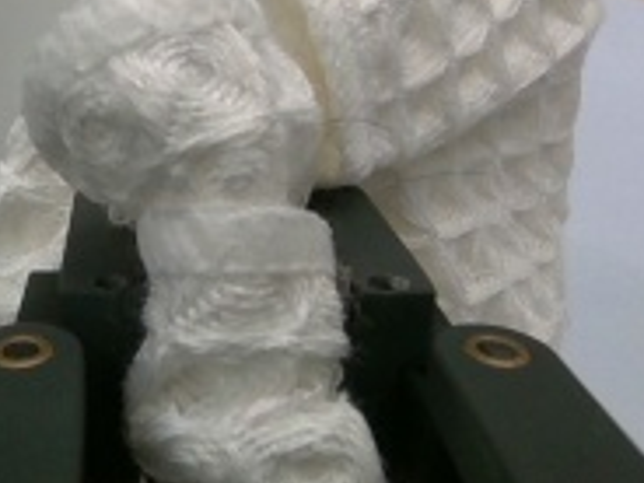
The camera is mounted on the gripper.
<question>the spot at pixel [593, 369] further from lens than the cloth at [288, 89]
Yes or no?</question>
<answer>Yes</answer>
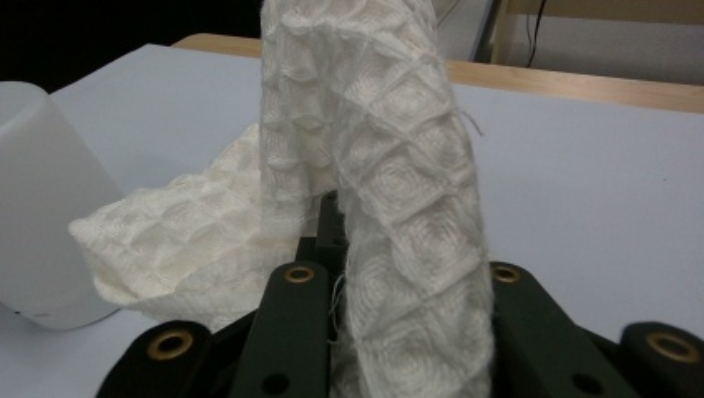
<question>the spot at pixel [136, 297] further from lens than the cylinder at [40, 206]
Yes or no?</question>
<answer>No</answer>
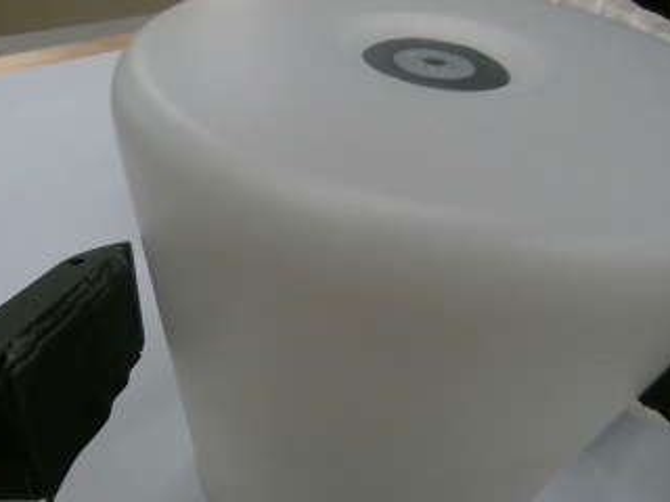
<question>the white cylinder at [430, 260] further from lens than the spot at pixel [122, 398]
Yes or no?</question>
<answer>No</answer>
